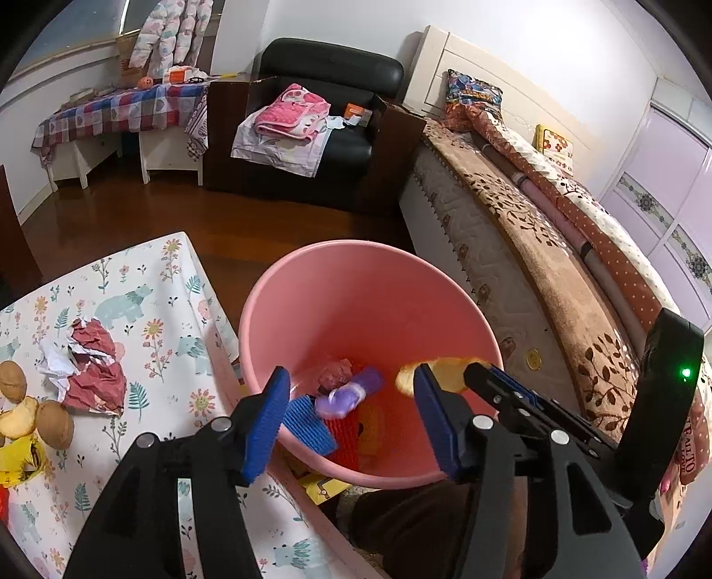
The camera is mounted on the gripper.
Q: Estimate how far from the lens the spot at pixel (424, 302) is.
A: 11.7 in.
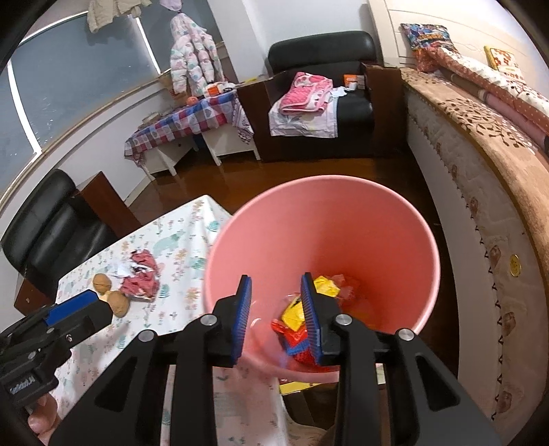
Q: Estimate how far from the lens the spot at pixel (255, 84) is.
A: 37.9 in.
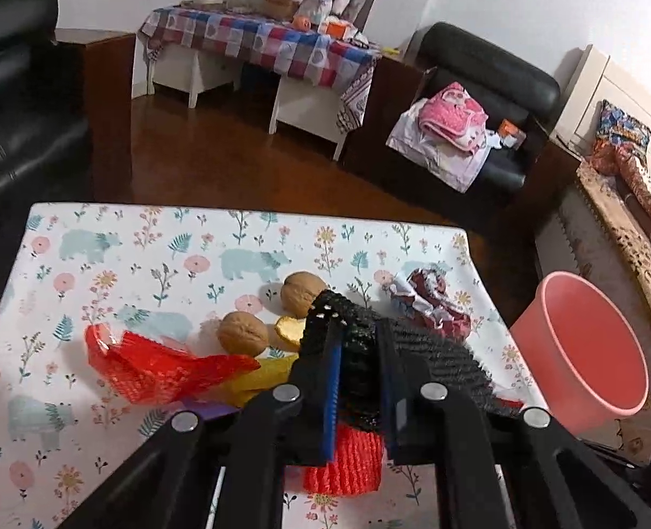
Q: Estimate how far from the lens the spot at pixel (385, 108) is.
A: 46.8 in.
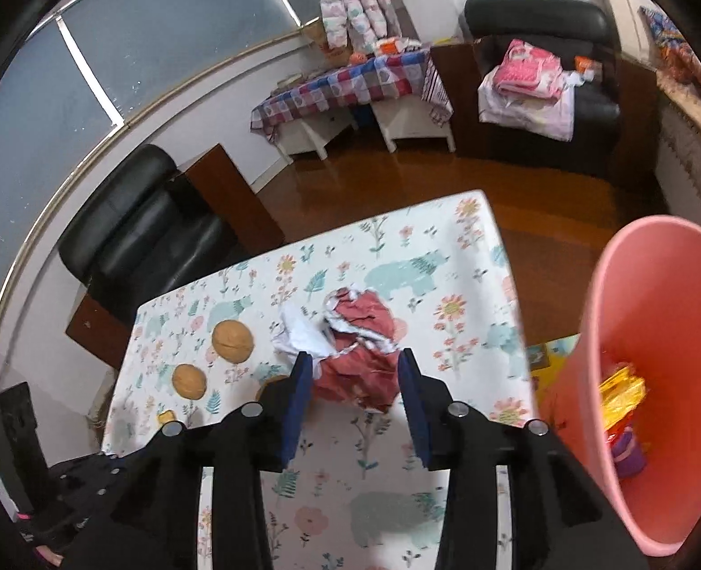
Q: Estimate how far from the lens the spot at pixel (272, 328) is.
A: 9.2 in.
